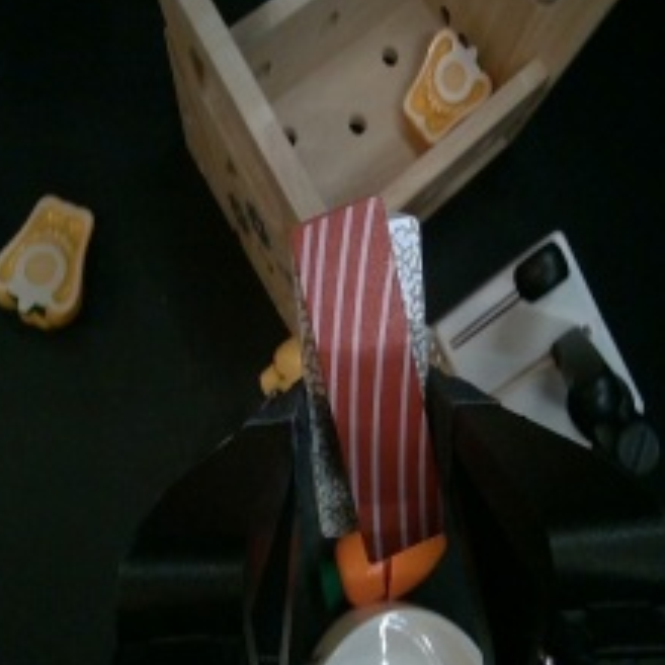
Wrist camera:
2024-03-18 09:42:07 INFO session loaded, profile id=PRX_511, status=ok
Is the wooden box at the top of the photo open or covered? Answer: Open at the top
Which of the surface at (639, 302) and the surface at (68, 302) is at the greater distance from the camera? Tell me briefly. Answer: the surface at (639, 302)
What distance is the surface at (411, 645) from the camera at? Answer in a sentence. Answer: The camera is 24.4 cm from the surface at (411, 645).
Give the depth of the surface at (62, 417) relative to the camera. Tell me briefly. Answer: 29.4 cm, roughly.
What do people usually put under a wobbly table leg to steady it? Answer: A folded piece of paper or cardboard
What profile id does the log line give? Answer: The profile id is PRX_511.
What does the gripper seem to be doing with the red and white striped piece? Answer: Picking up or holding it
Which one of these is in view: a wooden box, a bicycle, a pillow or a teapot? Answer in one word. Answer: Box
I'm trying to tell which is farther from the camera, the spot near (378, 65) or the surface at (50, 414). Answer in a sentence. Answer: It would be the spot near (378, 65).
